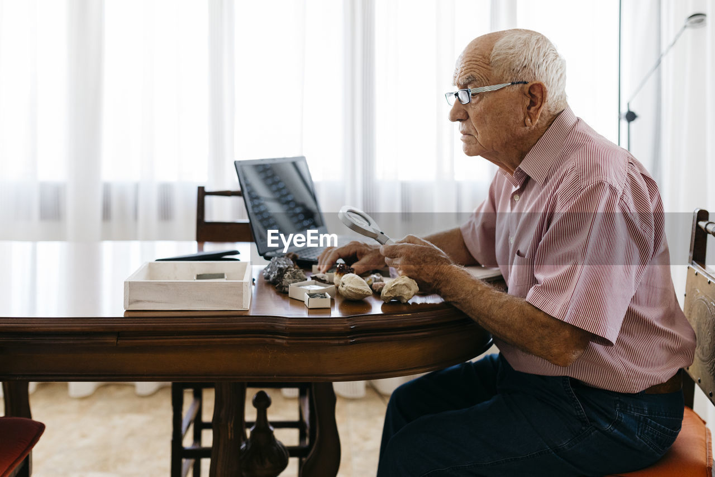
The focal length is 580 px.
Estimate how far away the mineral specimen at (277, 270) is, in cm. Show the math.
Edges: (288, 257), (266, 280)
True size ≈ 7.2 cm
Size in pixels = sqrt((288 - 266)^2 + (280 - 257)^2) = 32 px
Distance = focal length * true size / size in pixels = 580 * 7.2 / 32 = 130.5 cm
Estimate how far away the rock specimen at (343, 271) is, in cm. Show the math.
Edges: (336, 263), (336, 287)
True size ≈ 5.1 cm
Size in pixels = 287 - 263 = 24 px
Distance = focal length * true size / size in pixels = 580 * 5.1 / 24 = 123.2 cm
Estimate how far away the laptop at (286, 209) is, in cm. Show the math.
Edges: (274, 158), (302, 261)
True size ≈ 29.2 cm
Size in pixels = sqrt((302 - 274)^2 + (261 - 158)^2) = 107 px
Distance = focal length * true size / size in pixels = 580 * 29.2 / 107 = 158.3 cm
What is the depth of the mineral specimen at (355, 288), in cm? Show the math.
Edges: (337, 289), (371, 289)
True size ≈ 6.5 cm
Size in pixels = 371 - 337 = 34 px
Distance = focal length * true size / size in pixels = 580 * 6.5 / 34 = 110.9 cm
